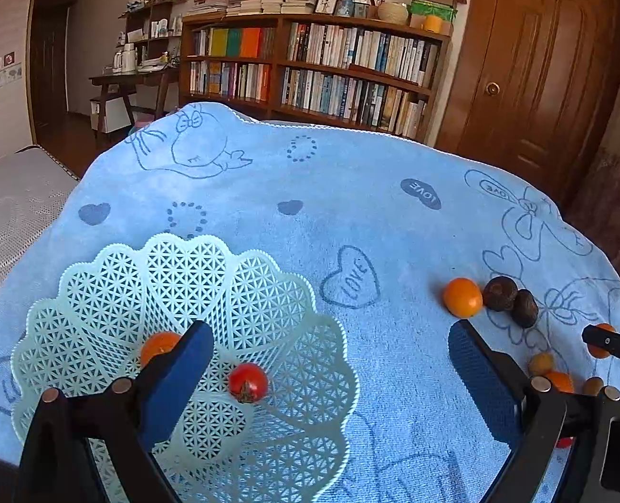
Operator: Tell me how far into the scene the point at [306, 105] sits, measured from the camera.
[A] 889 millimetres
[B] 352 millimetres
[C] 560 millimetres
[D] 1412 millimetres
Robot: D
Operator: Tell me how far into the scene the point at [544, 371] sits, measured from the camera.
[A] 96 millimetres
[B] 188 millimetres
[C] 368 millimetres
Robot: B
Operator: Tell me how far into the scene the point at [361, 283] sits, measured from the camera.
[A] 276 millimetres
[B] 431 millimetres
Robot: A
